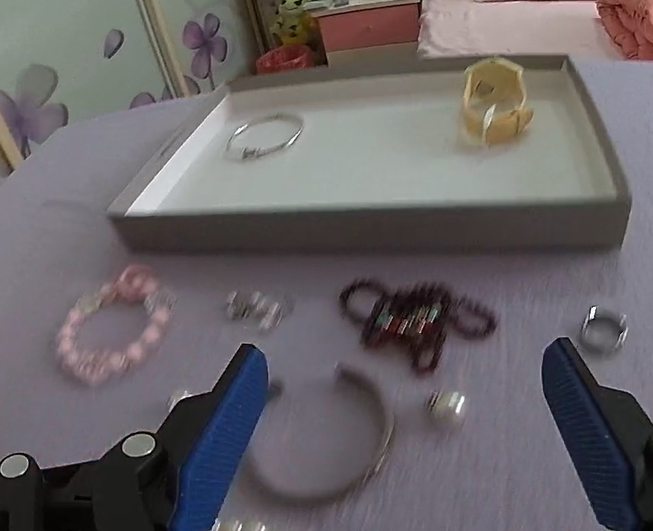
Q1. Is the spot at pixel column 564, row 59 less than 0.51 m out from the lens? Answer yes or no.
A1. Yes

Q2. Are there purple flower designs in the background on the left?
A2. Yes, there are

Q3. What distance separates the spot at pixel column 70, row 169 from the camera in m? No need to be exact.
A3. 0.48 m

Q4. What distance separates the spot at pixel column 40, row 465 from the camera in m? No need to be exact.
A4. 0.21 m

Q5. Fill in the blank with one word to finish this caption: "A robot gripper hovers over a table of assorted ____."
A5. Jewelry

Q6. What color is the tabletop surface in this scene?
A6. Pale lavender

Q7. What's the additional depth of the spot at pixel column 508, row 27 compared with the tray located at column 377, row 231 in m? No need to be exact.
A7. 1.03 m

